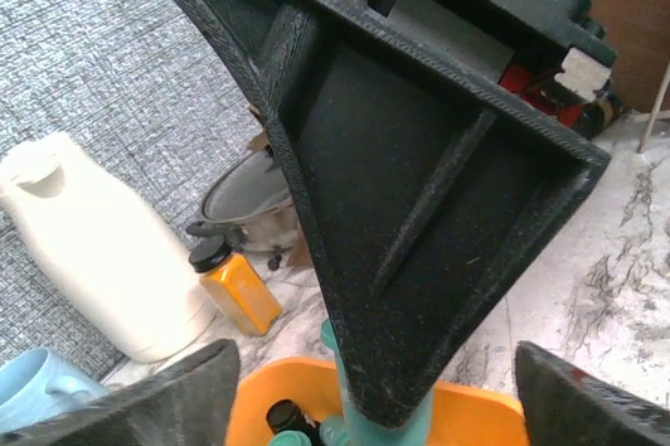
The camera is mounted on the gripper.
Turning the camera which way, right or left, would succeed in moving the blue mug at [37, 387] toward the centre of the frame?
left

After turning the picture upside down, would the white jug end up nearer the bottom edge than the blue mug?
yes

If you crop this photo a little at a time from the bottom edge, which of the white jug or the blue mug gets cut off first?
the blue mug

